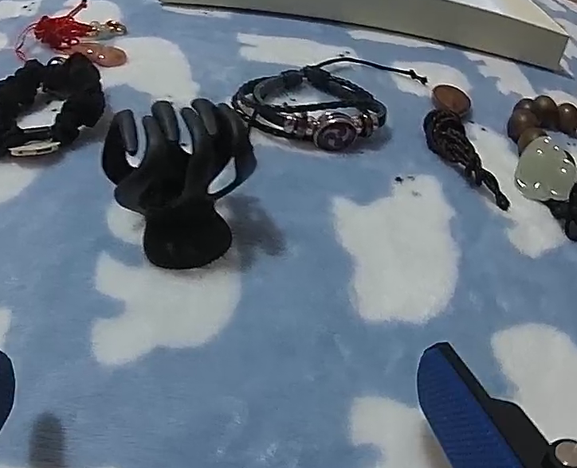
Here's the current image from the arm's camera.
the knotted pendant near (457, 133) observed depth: 22.5 centimetres.
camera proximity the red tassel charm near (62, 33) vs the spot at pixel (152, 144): The spot at pixel (152, 144).
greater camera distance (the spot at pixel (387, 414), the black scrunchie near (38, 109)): The black scrunchie near (38, 109).
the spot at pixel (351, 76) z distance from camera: 27.4 centimetres.
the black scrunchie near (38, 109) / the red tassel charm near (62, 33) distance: 6.9 centimetres.
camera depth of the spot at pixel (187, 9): 31.9 centimetres.
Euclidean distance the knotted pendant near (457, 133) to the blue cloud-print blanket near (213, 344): 15.5 centimetres.
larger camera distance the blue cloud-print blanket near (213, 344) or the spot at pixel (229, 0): The spot at pixel (229, 0).
